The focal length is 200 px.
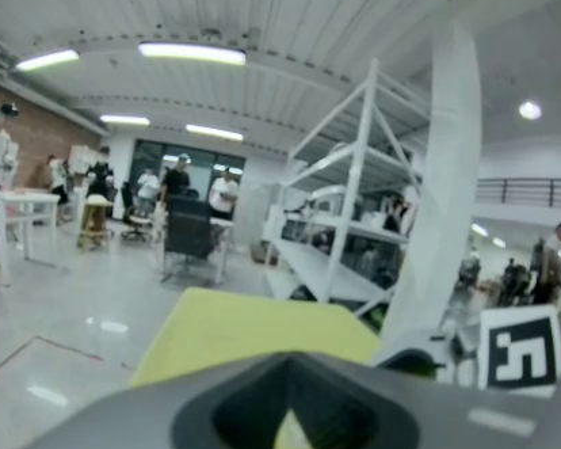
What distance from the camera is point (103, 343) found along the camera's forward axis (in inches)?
37.67

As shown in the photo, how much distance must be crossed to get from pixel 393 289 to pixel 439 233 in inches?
17.80

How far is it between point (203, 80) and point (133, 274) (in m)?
3.03

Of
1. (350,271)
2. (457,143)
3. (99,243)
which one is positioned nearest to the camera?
(457,143)

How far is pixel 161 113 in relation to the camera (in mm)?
3742

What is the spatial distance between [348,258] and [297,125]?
298.4 cm

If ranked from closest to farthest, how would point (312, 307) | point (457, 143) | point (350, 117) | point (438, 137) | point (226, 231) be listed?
point (312, 307)
point (457, 143)
point (438, 137)
point (350, 117)
point (226, 231)

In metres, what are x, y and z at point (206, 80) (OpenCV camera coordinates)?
(-1.165, -2.314, 2.887)

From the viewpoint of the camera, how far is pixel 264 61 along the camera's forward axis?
6.929ft

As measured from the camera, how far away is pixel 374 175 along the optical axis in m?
1.43

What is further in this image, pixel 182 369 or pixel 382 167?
pixel 382 167

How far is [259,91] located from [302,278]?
306.5 centimetres

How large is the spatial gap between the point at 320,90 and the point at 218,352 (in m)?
3.26

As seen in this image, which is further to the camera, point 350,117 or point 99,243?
point 99,243

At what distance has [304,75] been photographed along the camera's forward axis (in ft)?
7.27

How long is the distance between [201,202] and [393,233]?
1.69 metres

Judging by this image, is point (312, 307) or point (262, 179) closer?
point (312, 307)

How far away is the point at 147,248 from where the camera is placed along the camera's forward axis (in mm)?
3183

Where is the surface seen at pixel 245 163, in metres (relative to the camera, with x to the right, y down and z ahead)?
(-0.889, -1.587, 5.225)

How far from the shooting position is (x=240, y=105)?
357.6 centimetres

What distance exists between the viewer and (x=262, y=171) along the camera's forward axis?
5309 mm

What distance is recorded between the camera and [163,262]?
217.7 centimetres

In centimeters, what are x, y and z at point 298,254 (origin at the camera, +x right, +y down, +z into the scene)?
(19.1, 31.0, 210.2)
